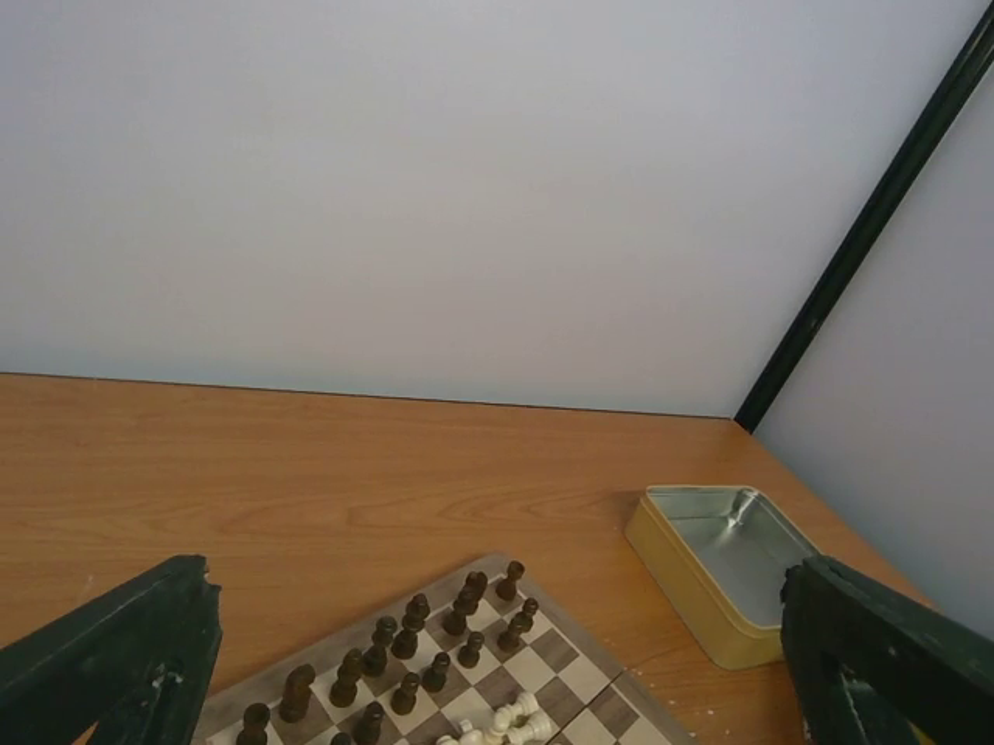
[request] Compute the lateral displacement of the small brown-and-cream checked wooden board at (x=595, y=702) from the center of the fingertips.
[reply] Should be 2.8 in right.
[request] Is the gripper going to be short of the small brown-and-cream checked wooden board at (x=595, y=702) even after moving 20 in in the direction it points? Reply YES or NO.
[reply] NO
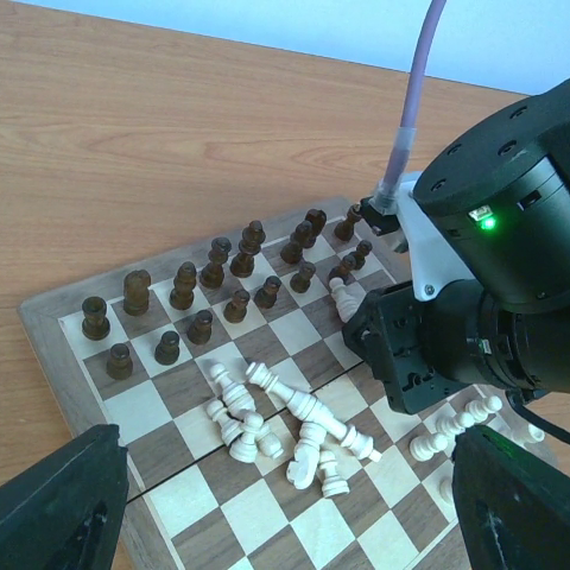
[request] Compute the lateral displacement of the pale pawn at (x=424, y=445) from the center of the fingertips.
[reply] Should be 3.6 in right.
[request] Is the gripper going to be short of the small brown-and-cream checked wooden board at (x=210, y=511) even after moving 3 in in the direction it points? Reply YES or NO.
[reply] YES
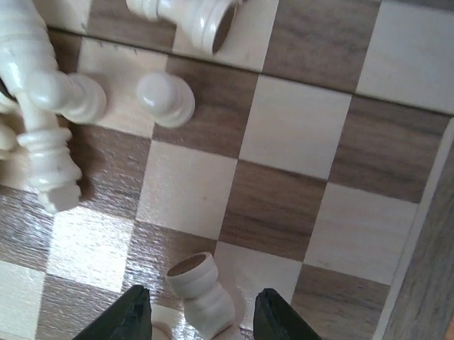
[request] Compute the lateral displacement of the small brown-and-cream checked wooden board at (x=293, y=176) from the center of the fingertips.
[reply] Should be 1.2 in right.
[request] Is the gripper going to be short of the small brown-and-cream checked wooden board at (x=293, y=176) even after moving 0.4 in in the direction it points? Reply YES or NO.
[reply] YES
